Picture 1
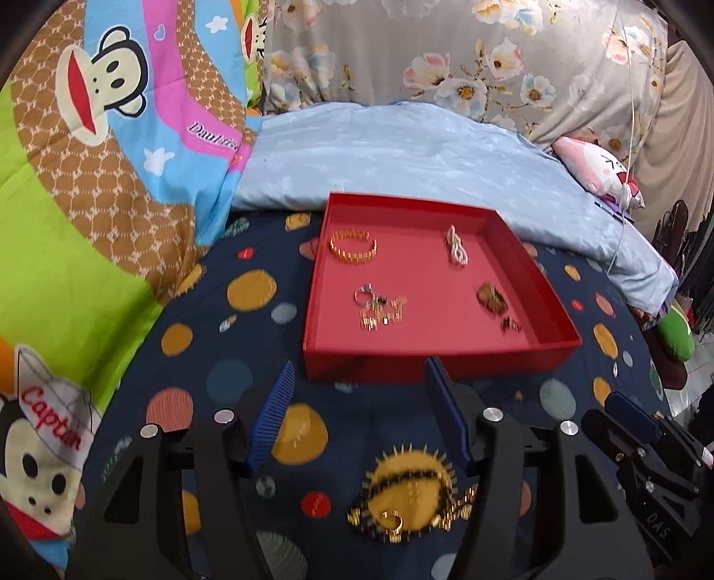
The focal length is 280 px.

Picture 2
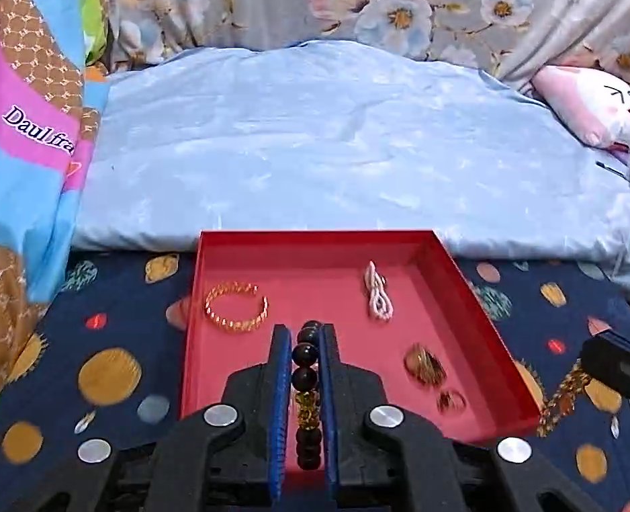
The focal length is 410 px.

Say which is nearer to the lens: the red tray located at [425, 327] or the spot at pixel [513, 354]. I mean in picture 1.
the spot at pixel [513, 354]

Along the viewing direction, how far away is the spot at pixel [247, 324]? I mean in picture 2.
35.8 cm

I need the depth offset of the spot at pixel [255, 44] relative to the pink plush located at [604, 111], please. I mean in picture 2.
19.7 cm

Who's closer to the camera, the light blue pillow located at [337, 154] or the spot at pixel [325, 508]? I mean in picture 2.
the spot at pixel [325, 508]

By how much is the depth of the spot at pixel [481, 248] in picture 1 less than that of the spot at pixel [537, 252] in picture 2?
11.0 cm

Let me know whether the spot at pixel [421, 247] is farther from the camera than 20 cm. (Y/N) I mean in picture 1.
Y

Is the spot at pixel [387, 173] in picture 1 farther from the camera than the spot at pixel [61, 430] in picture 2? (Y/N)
Y

